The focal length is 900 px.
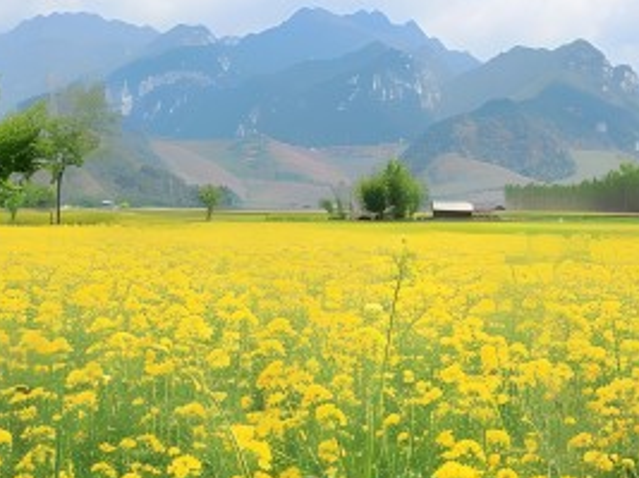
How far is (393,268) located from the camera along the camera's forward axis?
50.1 ft

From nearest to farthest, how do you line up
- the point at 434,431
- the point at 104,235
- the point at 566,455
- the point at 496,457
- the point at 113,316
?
1. the point at 496,457
2. the point at 566,455
3. the point at 434,431
4. the point at 113,316
5. the point at 104,235

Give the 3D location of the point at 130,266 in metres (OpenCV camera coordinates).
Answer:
(-3.94, 0.59, 20.14)

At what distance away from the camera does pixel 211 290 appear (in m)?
16.0

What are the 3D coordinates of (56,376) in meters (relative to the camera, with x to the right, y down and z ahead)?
(-2.76, 1.48, 10.20)

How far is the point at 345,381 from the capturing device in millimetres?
8528

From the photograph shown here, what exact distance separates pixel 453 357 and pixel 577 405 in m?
2.31

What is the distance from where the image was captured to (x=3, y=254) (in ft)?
85.4

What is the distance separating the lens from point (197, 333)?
8.90 metres

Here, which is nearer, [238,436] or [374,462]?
[238,436]

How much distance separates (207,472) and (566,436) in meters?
2.90

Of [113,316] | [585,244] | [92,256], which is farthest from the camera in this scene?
[585,244]

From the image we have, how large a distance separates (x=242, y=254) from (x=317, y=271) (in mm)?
7125

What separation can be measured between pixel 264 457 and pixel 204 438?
1.59m

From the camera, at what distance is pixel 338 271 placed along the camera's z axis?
19.9 meters

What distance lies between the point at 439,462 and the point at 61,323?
7.01 metres

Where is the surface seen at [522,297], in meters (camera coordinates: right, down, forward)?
(3.39, 0.98, 14.67)

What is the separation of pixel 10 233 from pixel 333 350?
35793 millimetres

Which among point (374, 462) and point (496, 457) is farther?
point (374, 462)

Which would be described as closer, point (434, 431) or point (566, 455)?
point (566, 455)

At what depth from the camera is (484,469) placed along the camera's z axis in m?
5.34

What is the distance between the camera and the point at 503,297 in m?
15.5

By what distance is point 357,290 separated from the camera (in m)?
14.1
